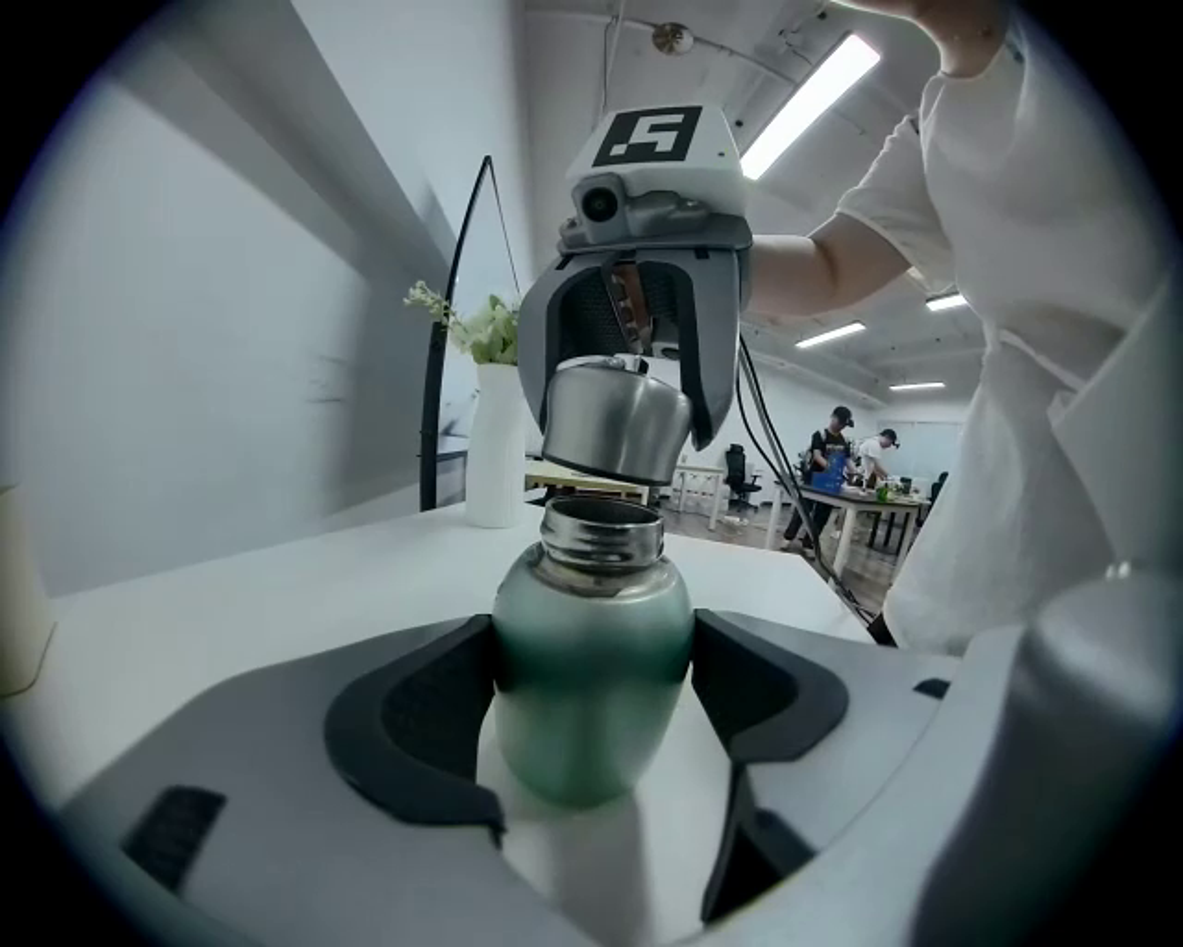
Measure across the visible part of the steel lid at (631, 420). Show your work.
Real size ≈ 4.4 cm
Edges: (548, 405), (688, 431)
Apparent size = √((688 - 548)² + (431 - 405)²) = 142 px
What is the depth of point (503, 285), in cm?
110.8
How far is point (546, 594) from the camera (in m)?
0.082
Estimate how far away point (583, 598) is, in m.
0.079
